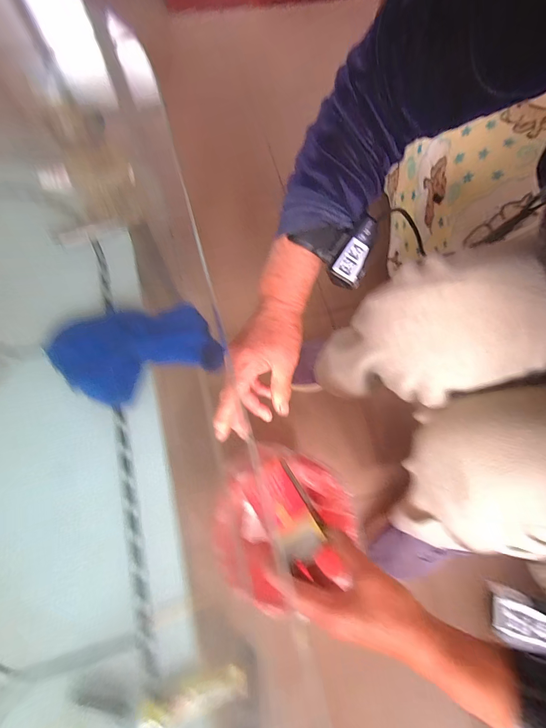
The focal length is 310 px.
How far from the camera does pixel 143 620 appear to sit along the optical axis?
27.7cm

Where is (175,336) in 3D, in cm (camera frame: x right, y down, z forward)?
(-11.4, -3.3, 36.2)

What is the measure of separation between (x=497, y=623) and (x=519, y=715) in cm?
4.9

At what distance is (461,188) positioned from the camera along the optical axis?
0.461 m

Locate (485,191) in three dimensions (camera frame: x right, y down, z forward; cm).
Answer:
(31.0, -25.2, 45.0)

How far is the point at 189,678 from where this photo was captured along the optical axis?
26.6 cm

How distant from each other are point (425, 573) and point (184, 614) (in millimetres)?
394

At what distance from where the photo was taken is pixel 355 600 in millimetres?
270

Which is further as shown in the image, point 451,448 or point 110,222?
point 110,222

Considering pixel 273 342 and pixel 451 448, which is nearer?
pixel 451 448

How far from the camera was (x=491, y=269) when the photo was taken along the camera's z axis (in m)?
0.215

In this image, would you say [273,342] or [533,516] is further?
[273,342]

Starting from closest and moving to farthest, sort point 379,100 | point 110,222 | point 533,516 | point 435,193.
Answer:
point 533,516
point 379,100
point 110,222
point 435,193

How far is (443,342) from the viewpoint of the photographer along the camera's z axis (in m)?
0.222

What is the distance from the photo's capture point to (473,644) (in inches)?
9.49

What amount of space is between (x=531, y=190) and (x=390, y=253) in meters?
0.250

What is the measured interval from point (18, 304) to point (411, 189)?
2.237 feet

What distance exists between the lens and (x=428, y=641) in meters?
0.240

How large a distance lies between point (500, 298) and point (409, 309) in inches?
2.24

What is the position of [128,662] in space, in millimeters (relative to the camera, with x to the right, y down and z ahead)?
(-129, 266, 275)

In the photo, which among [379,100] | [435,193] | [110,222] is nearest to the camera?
[379,100]

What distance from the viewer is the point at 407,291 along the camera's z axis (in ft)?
0.775

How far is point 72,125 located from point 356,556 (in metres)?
0.511
